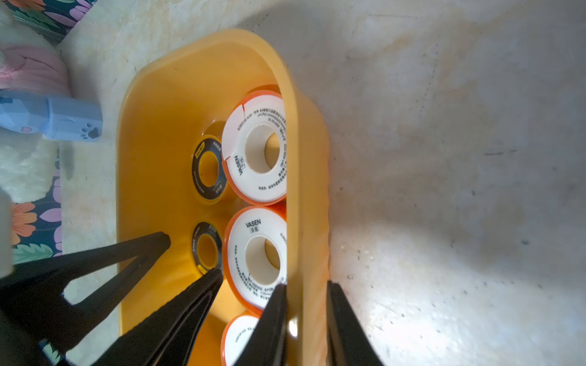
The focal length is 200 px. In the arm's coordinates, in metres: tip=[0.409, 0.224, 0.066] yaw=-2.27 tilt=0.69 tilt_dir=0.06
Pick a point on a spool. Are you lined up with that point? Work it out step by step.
Spool: at (255, 128)
Spot straight below the gripper: (339, 258)
Gap right in the picture ~ -0.049 m
Gap up in the picture ~ 0.083 m
Picture right, in the arm's axes = (cos(yaw), sin(yaw)) = (cos(-2.27), sin(-2.27)) = (-0.644, -0.765)
Picture up, in the arm's axes = (-sin(yaw), cos(yaw)) = (0.765, -0.644)
Move = gap right * picture right + gap up * picture up = -0.049 * (-0.644, -0.765) + 0.083 * (0.765, -0.644) = (0.095, -0.016) m
Goal = tip + move = (0.409, 0.224) + (0.095, -0.016) = (0.504, 0.208) m
Distance to move = sqrt(0.095**2 + (-0.016)**2) = 0.096 m
Lined up (within 0.02 m)? 0.096 >= 0.02, so no
